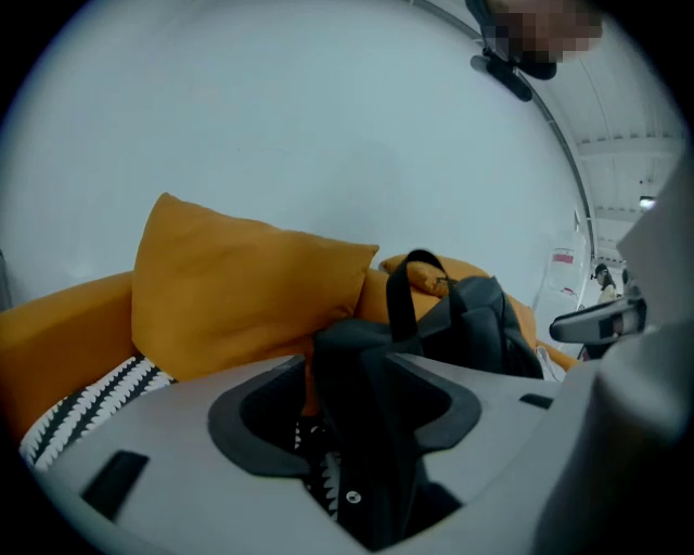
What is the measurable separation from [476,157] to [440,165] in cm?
24.1

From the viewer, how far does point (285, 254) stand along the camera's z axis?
0.237 meters

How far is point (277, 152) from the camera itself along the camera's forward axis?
374 mm

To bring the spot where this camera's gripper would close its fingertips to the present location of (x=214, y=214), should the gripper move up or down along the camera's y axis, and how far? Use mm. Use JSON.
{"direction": "up", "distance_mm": 173}

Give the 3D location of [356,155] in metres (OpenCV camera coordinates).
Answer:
(0.026, -0.361, 0.416)

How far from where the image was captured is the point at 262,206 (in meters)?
0.397

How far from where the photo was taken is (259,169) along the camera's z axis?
0.375m

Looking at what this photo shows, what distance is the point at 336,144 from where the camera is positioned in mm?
400

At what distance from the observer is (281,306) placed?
0.232 m

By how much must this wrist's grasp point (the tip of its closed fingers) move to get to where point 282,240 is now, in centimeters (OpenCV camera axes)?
(-11.1, -11.3, 13.6)

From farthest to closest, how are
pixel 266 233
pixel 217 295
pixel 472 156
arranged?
pixel 472 156, pixel 266 233, pixel 217 295

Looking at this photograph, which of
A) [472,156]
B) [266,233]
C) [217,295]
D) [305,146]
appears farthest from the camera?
[472,156]

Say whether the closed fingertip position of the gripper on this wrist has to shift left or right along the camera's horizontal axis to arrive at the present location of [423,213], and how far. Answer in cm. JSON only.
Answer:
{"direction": "right", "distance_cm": 24.2}

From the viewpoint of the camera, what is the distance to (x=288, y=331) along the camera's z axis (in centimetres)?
23.9

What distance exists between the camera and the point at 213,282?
7.88 inches

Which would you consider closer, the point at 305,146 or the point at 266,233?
the point at 266,233

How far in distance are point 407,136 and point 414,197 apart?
0.738 ft

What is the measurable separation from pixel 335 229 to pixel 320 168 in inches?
7.12

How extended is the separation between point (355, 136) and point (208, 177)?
1.478 feet

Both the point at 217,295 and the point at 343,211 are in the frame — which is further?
the point at 343,211

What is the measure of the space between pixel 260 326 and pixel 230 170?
449 mm

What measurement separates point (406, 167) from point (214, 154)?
593mm

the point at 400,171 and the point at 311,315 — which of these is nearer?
the point at 311,315

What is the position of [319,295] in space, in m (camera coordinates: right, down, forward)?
(-0.044, 0.028, 0.252)

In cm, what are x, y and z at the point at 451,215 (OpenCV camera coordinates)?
(37.6, -22.6, 51.0)

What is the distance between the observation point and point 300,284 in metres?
0.240

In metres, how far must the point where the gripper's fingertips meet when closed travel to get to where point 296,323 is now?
0.161
